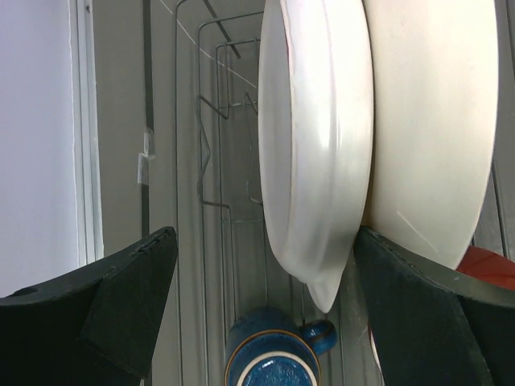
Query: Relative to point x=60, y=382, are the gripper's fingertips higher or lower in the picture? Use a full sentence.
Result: In the picture, the gripper's fingertips appear higher than point x=60, y=382.
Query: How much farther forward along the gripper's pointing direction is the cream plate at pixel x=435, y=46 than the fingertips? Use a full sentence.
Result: Only counting the approach direction, the cream plate at pixel x=435, y=46 is forward of the fingertip plane by 0.015 m.
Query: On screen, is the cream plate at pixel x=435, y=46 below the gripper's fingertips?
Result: No.
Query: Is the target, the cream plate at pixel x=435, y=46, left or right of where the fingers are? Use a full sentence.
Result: To grasp the cream plate at pixel x=435, y=46, the jaws have to slide right.
